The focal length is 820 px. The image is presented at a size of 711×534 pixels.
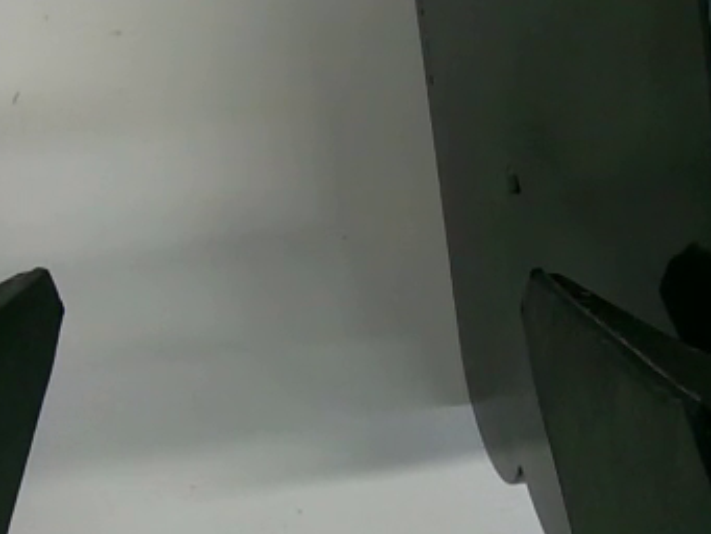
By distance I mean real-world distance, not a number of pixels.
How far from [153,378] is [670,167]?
8.29 inches

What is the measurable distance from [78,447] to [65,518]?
2.6 centimetres

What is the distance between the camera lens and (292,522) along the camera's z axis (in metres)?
0.304

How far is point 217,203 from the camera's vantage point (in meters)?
0.283

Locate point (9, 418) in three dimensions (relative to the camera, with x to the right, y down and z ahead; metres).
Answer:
(-0.054, 0.023, 0.128)

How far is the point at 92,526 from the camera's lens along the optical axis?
0.296 m

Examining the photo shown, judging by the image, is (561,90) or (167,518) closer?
(561,90)

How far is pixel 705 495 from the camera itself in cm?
8.6

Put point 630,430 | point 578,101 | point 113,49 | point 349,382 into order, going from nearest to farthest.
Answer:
point 630,430
point 578,101
point 113,49
point 349,382

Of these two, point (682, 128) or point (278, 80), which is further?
point (278, 80)

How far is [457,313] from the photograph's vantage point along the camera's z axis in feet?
0.969

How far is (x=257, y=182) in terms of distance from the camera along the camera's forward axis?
28.3 centimetres

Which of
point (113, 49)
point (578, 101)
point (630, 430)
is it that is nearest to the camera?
point (630, 430)

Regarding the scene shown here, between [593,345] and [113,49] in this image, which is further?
[113,49]

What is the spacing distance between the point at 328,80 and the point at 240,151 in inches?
1.54

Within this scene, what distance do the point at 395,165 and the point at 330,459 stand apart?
0.355 feet

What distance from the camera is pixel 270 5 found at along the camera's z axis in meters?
0.274

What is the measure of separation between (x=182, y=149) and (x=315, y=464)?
12.2cm

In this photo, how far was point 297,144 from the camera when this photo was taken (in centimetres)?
28.3

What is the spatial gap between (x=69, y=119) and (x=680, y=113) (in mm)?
213

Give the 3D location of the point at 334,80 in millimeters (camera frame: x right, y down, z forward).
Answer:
(-7, -65, 281)

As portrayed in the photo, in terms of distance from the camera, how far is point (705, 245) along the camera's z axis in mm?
119

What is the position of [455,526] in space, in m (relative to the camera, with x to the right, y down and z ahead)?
(0.036, 0.094, 0.310)
